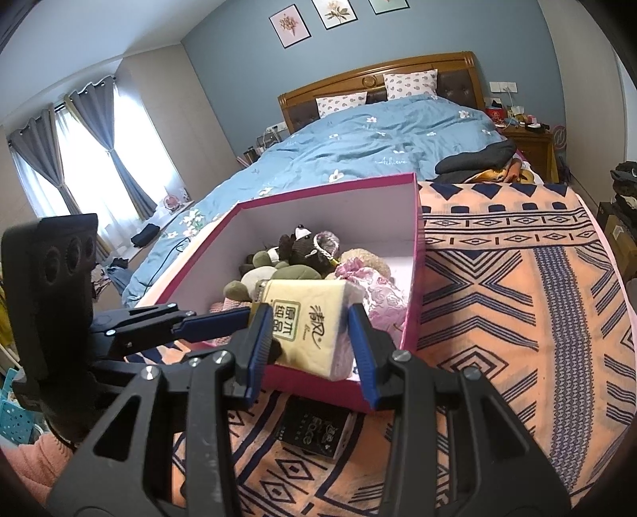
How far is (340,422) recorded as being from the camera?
0.17 m

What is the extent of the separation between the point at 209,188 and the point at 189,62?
1.70 m

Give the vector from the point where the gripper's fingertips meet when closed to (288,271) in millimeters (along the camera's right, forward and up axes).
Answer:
(-24, 155, 11)

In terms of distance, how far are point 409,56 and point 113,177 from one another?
2917 millimetres

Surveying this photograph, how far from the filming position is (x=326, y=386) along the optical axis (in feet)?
0.46

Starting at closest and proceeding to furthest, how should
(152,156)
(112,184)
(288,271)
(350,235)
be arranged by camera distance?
(288,271) < (350,235) < (112,184) < (152,156)

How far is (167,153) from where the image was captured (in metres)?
2.07

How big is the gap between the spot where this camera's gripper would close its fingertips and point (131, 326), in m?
0.12

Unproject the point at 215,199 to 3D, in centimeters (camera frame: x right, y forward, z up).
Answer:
(-51.9, 128.9, 28.0)

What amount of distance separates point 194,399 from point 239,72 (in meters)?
2.83

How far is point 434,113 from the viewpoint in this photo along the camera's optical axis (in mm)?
1157

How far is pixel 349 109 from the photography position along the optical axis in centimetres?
155.4

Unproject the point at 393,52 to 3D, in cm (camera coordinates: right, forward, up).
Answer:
(66.7, 137.4, 155.4)

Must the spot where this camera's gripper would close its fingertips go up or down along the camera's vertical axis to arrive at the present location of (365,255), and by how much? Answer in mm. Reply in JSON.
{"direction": "up", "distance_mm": 30}

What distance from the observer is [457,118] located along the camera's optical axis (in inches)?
41.91

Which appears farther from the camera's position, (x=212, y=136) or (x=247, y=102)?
(x=212, y=136)

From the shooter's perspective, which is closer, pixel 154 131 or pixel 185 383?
pixel 185 383

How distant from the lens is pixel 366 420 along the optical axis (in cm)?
17.8

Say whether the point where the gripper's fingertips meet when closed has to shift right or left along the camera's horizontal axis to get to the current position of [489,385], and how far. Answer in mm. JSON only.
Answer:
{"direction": "right", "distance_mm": 58}

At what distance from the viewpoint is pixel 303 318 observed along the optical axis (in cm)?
13.0

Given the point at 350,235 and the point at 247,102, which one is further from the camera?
the point at 247,102

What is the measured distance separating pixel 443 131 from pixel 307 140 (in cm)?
89.5

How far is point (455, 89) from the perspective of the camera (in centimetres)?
127.0

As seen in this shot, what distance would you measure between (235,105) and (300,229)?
2.65 m

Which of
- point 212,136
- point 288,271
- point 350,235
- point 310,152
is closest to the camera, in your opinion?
point 288,271

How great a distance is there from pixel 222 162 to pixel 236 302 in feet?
9.06

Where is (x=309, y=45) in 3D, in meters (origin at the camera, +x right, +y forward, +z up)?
(0.006, 1.594, 1.788)
